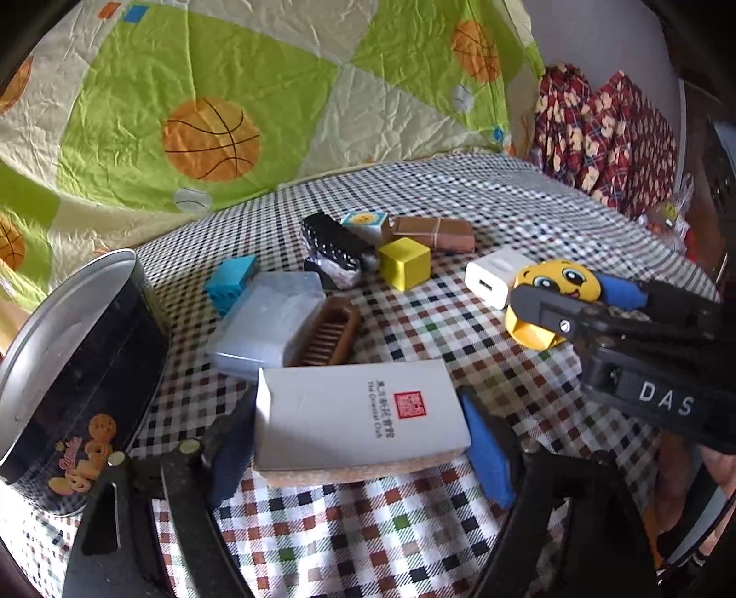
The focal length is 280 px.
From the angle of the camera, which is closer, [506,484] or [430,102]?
[506,484]

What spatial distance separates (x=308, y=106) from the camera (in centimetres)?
36.0

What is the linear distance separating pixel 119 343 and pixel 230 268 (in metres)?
0.103

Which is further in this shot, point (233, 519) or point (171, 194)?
point (171, 194)

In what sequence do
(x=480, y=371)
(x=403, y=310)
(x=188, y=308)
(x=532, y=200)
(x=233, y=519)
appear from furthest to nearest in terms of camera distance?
1. (x=532, y=200)
2. (x=188, y=308)
3. (x=403, y=310)
4. (x=480, y=371)
5. (x=233, y=519)

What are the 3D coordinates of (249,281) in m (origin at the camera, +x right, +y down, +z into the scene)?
(-0.081, -0.024, 0.194)

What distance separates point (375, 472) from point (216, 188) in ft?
1.559

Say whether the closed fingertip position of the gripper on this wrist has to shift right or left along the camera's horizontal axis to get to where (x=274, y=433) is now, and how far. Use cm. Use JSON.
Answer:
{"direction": "left", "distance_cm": 2.8}

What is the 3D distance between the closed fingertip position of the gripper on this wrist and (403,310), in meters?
0.073

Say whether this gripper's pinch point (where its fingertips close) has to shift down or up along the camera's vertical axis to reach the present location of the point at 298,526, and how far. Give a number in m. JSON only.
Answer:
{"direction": "down", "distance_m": 0.056}

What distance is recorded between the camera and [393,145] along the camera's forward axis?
0.456 m

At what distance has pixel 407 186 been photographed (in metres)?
0.384

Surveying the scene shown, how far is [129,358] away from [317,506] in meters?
0.144

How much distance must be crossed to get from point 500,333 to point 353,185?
13.52 inches

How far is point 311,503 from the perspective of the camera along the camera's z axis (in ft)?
0.333

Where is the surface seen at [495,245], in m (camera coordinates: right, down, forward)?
(0.127, -0.065, 0.237)

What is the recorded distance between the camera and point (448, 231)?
0.748ft

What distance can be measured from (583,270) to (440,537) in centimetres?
16.5

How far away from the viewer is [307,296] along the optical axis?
0.177m

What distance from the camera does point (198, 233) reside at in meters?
0.364

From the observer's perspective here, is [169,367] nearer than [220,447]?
No

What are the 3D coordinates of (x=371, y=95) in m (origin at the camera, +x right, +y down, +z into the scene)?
(0.020, -0.380, 0.382)

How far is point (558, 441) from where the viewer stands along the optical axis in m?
0.102

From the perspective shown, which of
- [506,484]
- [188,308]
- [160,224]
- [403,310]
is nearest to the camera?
[506,484]

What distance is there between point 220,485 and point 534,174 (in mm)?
628

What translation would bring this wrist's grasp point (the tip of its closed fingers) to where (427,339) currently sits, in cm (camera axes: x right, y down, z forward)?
(4.0, -2.0, 3.3)

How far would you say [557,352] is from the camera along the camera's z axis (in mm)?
140
